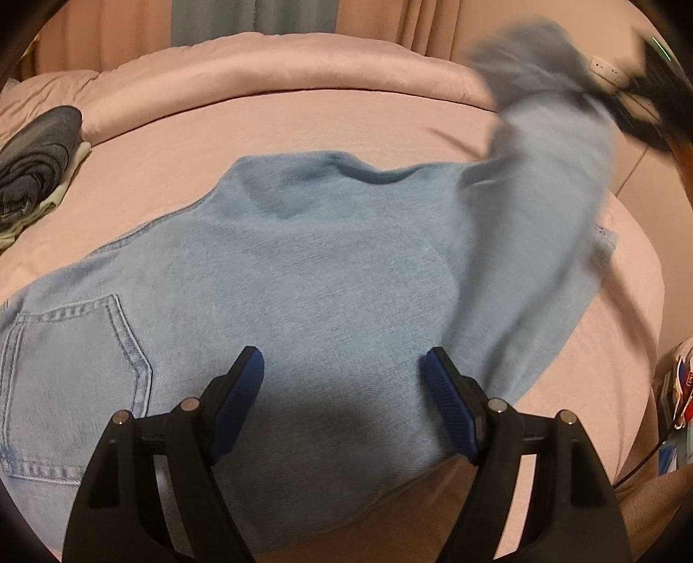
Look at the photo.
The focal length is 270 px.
### Camera-to-pixel 311,342 range?
~4.7in

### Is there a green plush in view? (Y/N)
N

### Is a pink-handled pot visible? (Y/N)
N

